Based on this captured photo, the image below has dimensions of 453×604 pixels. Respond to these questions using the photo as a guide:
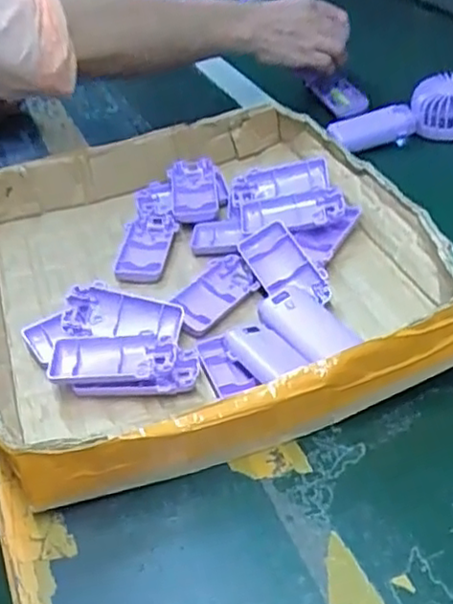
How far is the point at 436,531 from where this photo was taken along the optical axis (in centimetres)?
39.8

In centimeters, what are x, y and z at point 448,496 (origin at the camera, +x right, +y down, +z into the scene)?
(14.3, 12.5, 41.8)

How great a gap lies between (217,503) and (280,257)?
0.801 ft

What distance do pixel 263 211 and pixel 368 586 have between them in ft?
1.257

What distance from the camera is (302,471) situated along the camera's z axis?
444 mm

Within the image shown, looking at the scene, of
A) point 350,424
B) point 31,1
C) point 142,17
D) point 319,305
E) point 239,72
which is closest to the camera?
point 350,424

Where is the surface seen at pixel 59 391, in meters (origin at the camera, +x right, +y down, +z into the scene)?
(-0.131, 0.070, 0.513)

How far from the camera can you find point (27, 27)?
66.1 cm

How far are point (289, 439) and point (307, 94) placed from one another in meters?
0.669

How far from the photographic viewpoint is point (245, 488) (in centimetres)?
43.7

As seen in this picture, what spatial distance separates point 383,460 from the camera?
0.448 metres

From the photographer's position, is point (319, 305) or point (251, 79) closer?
point (319, 305)

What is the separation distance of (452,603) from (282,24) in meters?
0.694

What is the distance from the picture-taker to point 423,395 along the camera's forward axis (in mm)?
489

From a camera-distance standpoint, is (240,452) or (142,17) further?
(142,17)

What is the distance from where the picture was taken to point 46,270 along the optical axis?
2.132ft

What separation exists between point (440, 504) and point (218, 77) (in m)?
0.663

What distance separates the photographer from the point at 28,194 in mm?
724

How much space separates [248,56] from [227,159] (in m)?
0.146

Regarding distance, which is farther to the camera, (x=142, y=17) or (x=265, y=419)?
(x=142, y=17)

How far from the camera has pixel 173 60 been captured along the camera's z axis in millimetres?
869

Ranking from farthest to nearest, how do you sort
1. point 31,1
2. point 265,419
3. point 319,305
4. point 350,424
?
1. point 31,1
2. point 319,305
3. point 350,424
4. point 265,419

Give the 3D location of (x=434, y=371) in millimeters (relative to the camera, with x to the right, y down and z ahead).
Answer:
(147, 50, 470)
